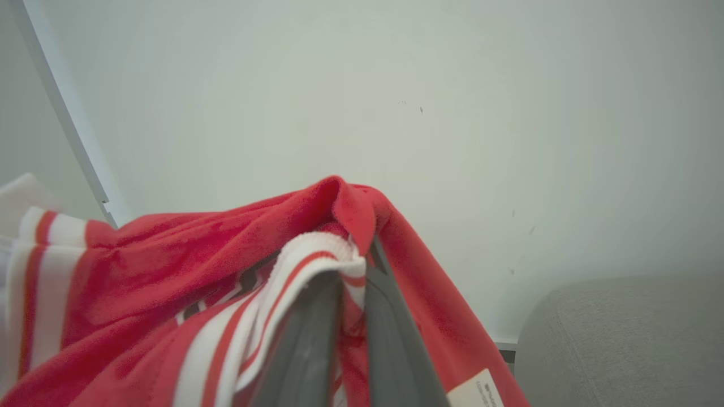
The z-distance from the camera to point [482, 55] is 41.8 cm.
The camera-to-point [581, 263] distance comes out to 49.9 cm.
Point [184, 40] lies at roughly 54.5 cm from the camera.
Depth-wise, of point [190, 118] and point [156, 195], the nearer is point [190, 118].
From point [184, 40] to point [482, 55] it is 57.2 cm.
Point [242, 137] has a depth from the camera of 60.4 cm.
